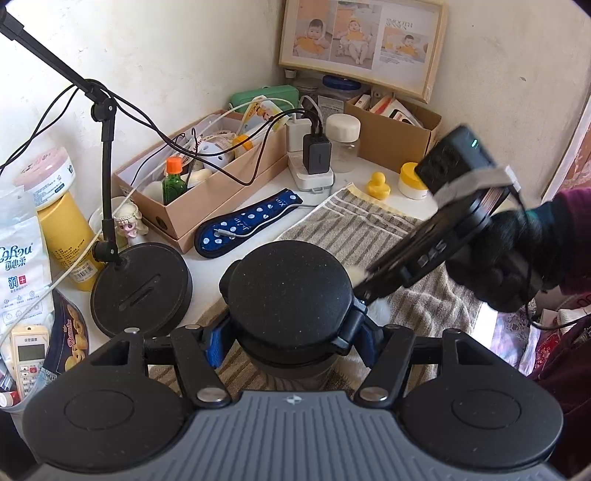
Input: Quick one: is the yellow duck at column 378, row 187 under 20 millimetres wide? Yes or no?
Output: no
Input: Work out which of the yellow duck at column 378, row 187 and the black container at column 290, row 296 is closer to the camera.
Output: black container
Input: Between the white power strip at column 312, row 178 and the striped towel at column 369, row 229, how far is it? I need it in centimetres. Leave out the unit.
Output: 13.8
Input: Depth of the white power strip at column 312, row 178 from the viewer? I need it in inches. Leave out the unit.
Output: 18.8
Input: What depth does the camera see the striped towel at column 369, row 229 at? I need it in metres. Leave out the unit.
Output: 0.429
